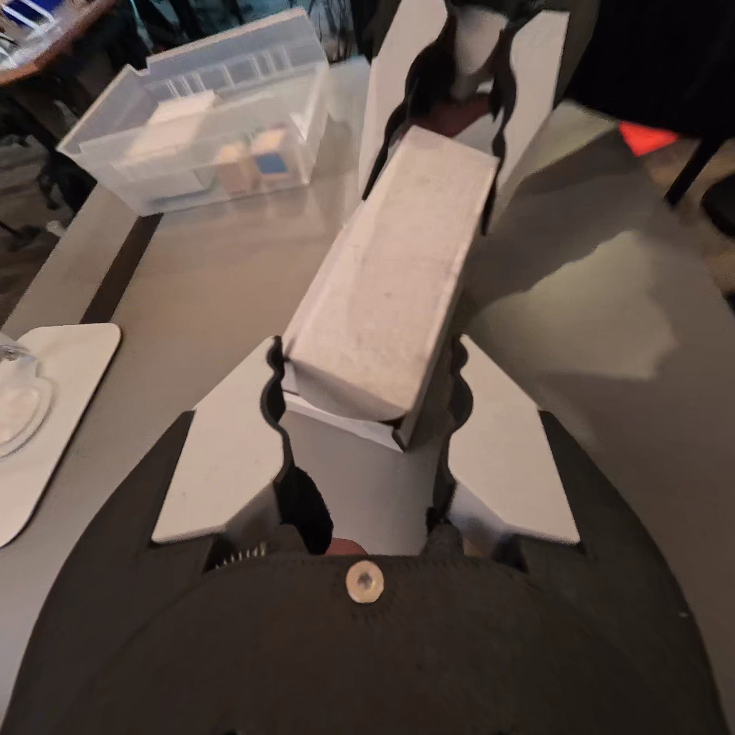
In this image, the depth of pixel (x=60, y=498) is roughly 0.269 m.
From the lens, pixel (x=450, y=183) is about 0.156 m away.
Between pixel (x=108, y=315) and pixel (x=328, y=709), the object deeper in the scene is pixel (x=108, y=315).
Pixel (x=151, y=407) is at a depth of 0.291 m.
